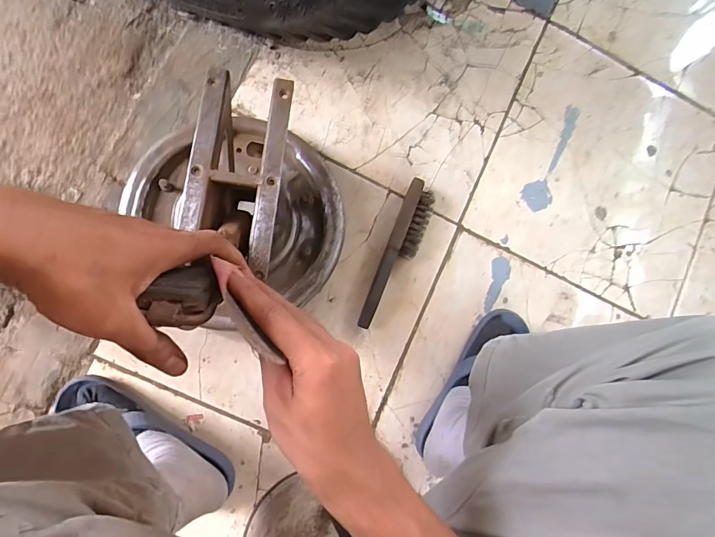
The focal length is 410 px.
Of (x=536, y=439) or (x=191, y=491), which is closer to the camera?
(x=536, y=439)

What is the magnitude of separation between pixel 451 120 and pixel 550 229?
240 millimetres

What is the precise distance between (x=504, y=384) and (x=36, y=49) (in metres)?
0.778

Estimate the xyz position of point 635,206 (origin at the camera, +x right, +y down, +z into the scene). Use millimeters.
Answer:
(453, -100, 673)

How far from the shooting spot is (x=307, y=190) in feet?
1.999

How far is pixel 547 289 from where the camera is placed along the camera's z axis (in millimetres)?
667

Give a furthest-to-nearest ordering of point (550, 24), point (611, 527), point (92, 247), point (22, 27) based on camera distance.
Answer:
1. point (550, 24)
2. point (22, 27)
3. point (611, 527)
4. point (92, 247)

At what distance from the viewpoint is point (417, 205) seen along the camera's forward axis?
616mm

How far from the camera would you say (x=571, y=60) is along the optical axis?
69.0 centimetres

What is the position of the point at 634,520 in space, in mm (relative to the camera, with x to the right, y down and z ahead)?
(161, 146, 241)

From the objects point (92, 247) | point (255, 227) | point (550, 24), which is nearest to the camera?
point (92, 247)

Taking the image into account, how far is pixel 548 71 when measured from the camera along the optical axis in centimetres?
68.7

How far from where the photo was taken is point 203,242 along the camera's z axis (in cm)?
26.6

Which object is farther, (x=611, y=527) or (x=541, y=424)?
(x=541, y=424)

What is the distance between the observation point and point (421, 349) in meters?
0.640

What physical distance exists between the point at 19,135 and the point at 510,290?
76.3cm

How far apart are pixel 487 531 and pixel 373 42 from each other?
0.667 meters

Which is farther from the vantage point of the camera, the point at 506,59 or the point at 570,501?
the point at 506,59

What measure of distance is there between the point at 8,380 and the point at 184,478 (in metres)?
0.305

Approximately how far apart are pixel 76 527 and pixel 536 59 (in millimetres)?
816

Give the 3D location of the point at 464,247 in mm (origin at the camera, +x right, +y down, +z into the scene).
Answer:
(171, -34, 660)

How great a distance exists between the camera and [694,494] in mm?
219

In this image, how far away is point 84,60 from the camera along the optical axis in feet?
1.994
